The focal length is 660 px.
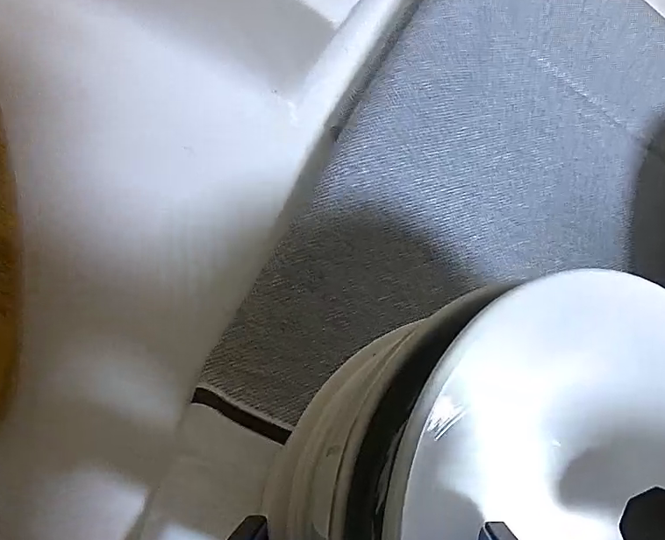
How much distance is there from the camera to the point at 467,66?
0.853 ft

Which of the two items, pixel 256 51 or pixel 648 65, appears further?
pixel 648 65

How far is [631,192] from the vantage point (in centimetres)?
28.3

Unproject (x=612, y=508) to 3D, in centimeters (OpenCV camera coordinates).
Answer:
(7.5, 6.2, 15.7)

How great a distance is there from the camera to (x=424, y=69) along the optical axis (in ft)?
0.82

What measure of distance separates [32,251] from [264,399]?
86 millimetres

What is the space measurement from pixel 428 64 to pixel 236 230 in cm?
10.4

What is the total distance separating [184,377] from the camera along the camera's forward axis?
193 millimetres

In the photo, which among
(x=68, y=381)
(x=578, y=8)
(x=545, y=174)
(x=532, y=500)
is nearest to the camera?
(x=532, y=500)

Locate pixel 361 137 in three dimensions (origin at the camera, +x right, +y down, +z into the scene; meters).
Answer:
(0.010, -0.048, 0.232)

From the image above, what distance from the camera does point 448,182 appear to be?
0.796ft

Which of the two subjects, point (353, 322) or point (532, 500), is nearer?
point (532, 500)

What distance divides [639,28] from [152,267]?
28.5cm

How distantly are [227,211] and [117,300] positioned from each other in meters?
0.05

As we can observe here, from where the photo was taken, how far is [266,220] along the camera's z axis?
21.7 centimetres

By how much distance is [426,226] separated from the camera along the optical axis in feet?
0.77

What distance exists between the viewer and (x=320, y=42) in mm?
203

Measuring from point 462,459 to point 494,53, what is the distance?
0.612ft

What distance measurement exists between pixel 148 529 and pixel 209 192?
107mm

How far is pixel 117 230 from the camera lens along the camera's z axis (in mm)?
199

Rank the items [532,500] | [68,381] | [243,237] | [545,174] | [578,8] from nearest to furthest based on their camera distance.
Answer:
[532,500] → [68,381] → [243,237] → [545,174] → [578,8]

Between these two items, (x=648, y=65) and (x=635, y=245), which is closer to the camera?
(x=635, y=245)

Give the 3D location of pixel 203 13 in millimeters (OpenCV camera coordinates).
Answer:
(-44, -88, 209)
